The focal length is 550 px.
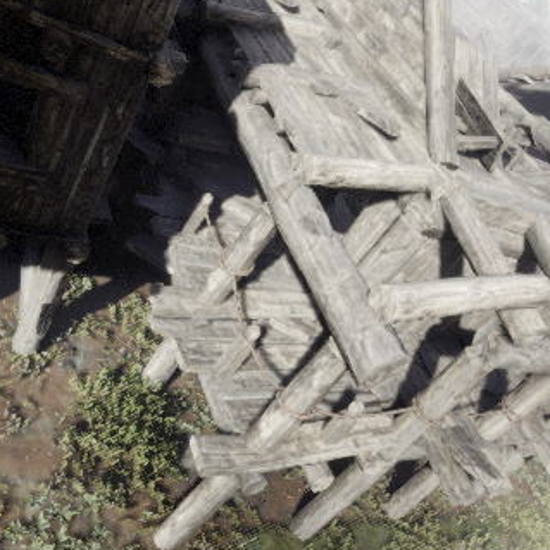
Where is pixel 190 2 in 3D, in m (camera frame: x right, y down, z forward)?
(-1.55, -5.06, 10.35)

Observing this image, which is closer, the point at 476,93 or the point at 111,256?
the point at 476,93

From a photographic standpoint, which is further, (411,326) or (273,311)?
(411,326)

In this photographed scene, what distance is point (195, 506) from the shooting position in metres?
7.47

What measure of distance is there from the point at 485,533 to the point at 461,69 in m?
9.77

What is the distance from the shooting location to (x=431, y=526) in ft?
35.5

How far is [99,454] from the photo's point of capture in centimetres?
852

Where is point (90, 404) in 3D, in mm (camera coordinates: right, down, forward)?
(-2725, 1921, 8237)

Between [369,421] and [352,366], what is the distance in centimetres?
249

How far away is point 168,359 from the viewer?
352 inches

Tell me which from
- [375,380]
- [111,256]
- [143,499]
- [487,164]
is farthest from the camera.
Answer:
[111,256]

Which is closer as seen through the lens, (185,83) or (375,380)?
(375,380)

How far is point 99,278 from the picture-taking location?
10846 millimetres

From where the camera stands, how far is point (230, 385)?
7.53 metres

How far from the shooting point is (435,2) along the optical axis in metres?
8.59

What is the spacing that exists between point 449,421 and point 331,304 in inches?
169

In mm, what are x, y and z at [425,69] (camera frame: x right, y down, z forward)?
(2351, -3196, 8582)

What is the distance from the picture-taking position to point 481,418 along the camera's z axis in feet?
30.8

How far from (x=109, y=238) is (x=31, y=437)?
187 inches

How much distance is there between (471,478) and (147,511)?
726 centimetres

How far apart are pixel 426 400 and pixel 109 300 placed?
6.06 meters

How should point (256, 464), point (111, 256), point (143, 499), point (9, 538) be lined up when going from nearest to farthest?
point (256, 464), point (9, 538), point (143, 499), point (111, 256)

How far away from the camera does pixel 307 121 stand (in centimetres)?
797
